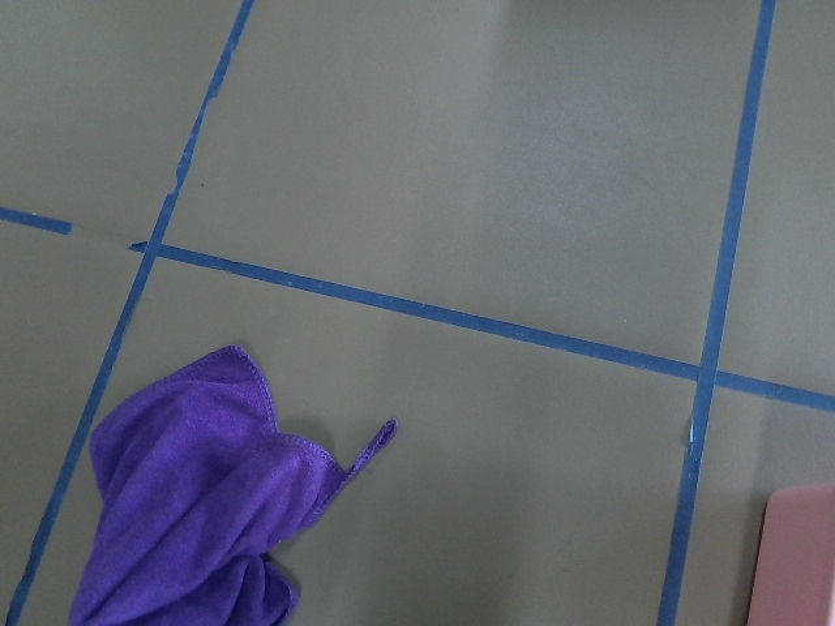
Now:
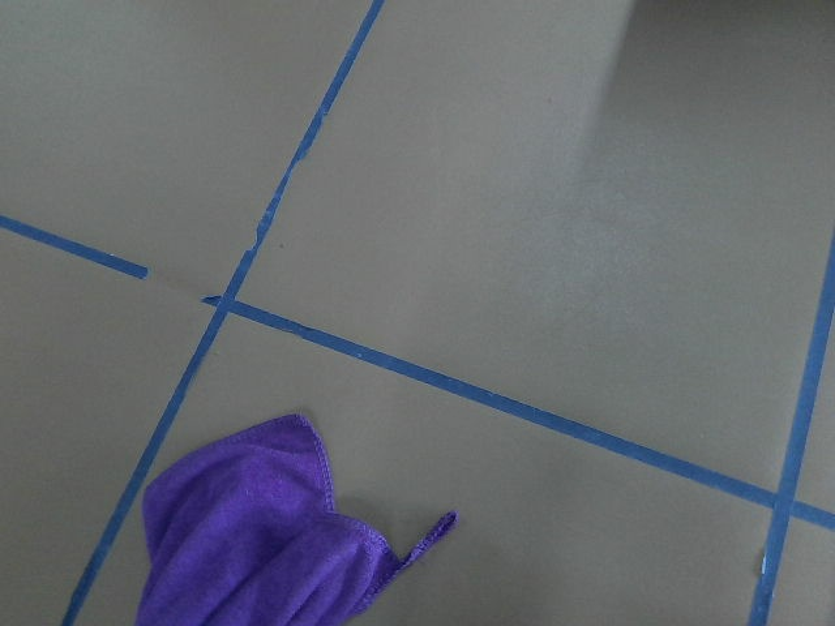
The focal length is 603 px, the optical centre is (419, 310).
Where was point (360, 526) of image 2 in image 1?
[301, 441]
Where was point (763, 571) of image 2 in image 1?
[691, 440]
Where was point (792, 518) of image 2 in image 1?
[716, 387]
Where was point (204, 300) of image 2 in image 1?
[130, 247]
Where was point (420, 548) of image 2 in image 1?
[364, 457]
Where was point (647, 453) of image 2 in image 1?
[575, 343]
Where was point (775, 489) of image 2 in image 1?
[698, 362]
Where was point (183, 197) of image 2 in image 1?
[99, 148]
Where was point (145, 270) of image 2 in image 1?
[68, 225]
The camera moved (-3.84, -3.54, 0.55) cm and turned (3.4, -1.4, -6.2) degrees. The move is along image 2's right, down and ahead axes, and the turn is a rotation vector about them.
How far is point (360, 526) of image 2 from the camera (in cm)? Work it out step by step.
Same point in image 1: (301, 441)
Lens distortion: small
Without the rotation = (301, 441) rotated by (-3.4, 1.4, 6.2) degrees = (299, 465)
Shift in x = 299 − 360 = -61 px
Pixels from centre = 299 − 419 = -120 px
Depth = (focal length × move right − pixels from centre × move ahead) / shift = (603 × (-3.84) − (-120) × 0.55) / (-61) = (-2315.52 − (-66)) / (-61) = -2249.52 / (-61) = 36.9 cm
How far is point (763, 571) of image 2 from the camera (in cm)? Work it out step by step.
Same point in image 1: (691, 440)
Lens distortion: small
Without the rotation = (691, 440) rotated by (-3.4, 1.4, 6.2) degrees = (695, 510)
Shift in x = 695 − 763 = -68 px
Pixels from centre = 695 − 419 = 276 px
Depth = (focal length × move right − pixels from centre × move ahead) / shift = (603 × (-3.84) − 276 × 0.55) / (-68) = (-2315.52 − 151.8) / (-68) = -2467.32 / (-68) = 36.3 cm
